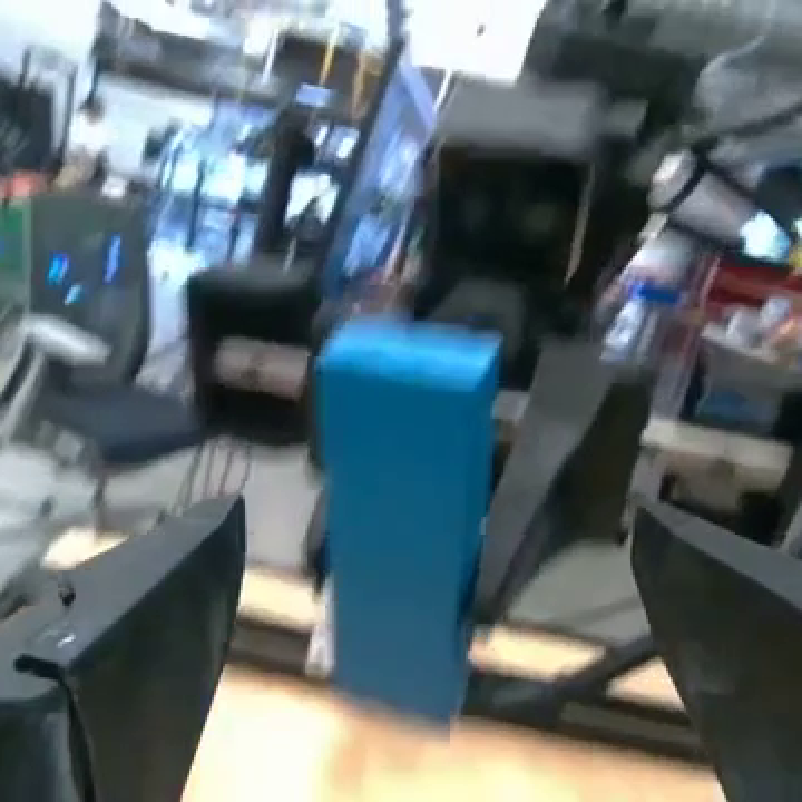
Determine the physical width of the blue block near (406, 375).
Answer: Roughly 2.9 centimetres.
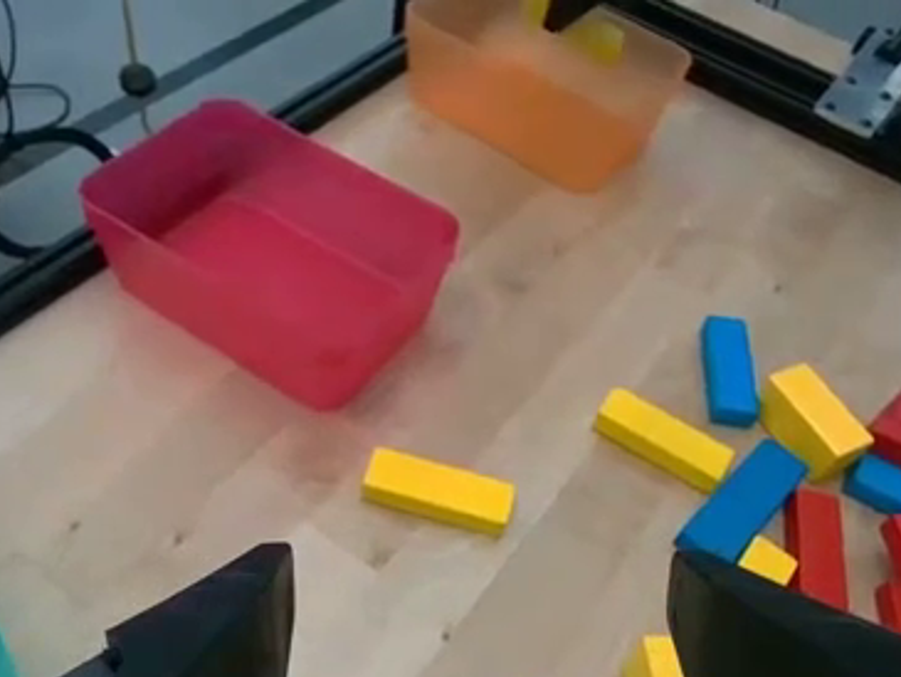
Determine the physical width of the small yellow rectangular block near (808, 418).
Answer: Roughly 3.8 centimetres.
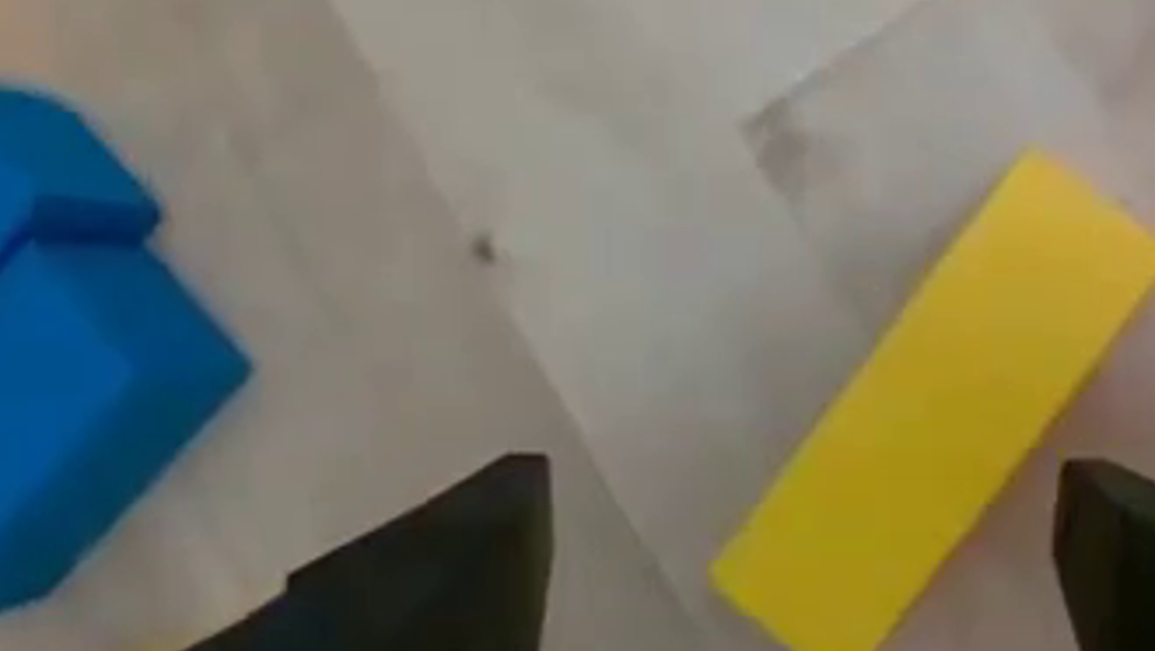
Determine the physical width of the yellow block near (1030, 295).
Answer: Roughly 2.3 centimetres.
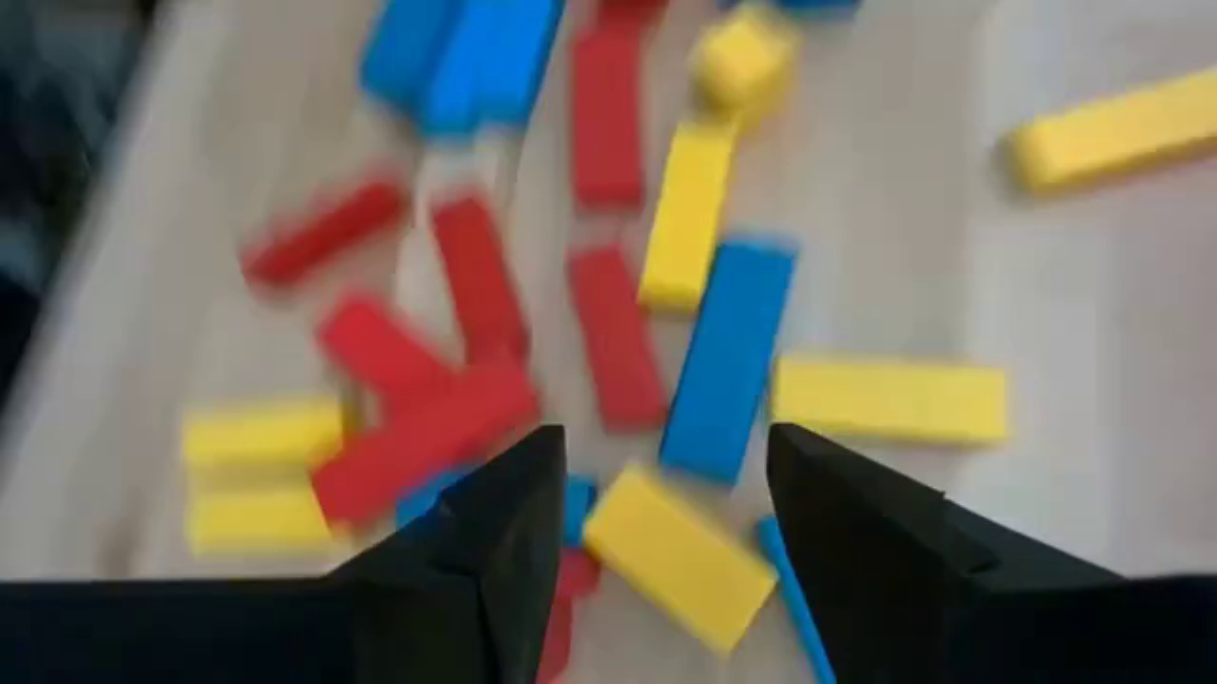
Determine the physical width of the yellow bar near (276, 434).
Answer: Roughly 2.5 centimetres.
